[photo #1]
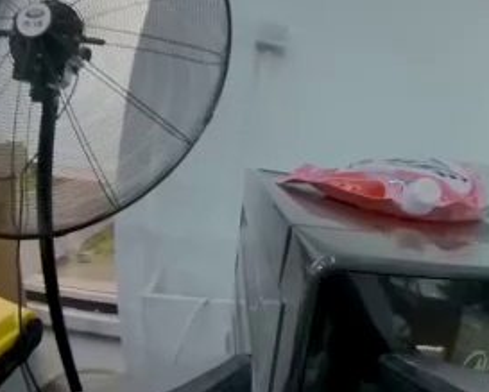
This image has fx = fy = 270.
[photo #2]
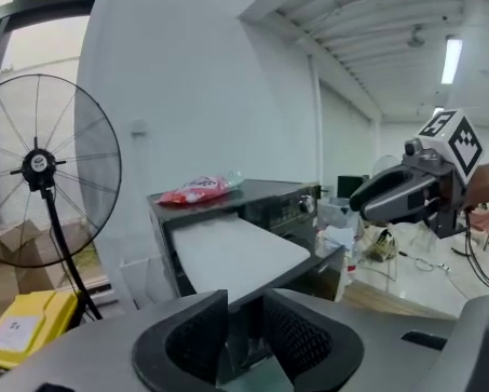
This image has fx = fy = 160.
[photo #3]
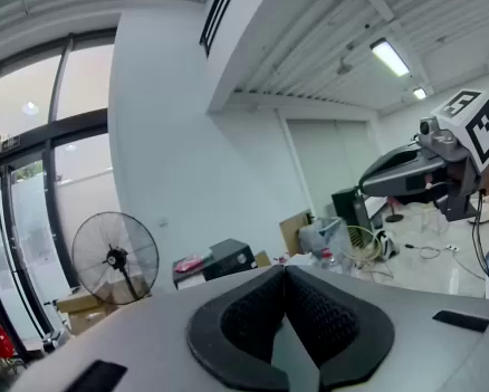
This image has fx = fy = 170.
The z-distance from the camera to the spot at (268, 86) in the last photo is two thousand one hundred twenty-six millimetres.
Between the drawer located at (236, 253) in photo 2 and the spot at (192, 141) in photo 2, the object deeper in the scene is the spot at (192, 141) in photo 2.
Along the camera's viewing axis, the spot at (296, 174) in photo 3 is two thousand four hundred ninety-seven millimetres out.
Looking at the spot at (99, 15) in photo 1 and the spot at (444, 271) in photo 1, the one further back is the spot at (99, 15) in photo 1.
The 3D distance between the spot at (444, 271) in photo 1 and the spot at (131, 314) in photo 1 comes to nine hundred sixty-six millimetres.
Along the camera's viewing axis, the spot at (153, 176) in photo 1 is six hundred thirteen millimetres out.
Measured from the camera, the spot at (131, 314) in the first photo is eight hundred fifty-four millimetres away.
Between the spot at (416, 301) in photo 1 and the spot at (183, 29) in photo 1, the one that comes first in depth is the spot at (416, 301) in photo 1.
